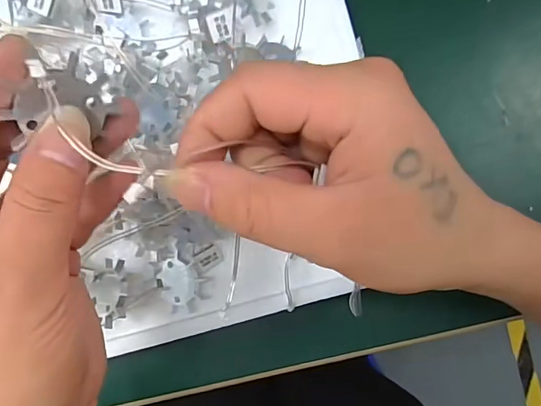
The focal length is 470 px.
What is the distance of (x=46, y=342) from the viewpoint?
0.155m

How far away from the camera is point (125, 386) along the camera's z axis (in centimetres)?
30.7

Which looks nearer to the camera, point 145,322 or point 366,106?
point 366,106

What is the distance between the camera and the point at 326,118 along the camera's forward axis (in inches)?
5.93

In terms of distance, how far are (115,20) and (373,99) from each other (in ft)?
0.696

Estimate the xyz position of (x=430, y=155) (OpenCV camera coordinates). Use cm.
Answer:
(5.2, -1.5, 15.2)

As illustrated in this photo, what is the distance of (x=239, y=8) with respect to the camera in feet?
0.956

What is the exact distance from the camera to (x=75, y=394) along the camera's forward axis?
0.173 m

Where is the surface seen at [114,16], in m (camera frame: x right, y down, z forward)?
(-0.094, -0.111, 0.301)

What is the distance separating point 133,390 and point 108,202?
16.6 centimetres

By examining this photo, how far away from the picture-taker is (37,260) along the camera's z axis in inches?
6.06

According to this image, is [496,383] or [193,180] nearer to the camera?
[193,180]

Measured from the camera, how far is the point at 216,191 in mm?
156

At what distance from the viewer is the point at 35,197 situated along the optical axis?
15.7 centimetres

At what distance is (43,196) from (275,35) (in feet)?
0.655

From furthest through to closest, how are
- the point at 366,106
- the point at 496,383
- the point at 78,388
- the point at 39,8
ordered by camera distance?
1. the point at 496,383
2. the point at 39,8
3. the point at 78,388
4. the point at 366,106

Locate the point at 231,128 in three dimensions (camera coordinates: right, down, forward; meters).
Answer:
(-0.013, -0.024, 0.160)

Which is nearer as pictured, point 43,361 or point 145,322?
point 43,361

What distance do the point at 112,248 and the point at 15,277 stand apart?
0.144 meters

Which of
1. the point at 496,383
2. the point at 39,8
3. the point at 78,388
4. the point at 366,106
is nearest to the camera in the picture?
the point at 366,106

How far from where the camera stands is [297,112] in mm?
153
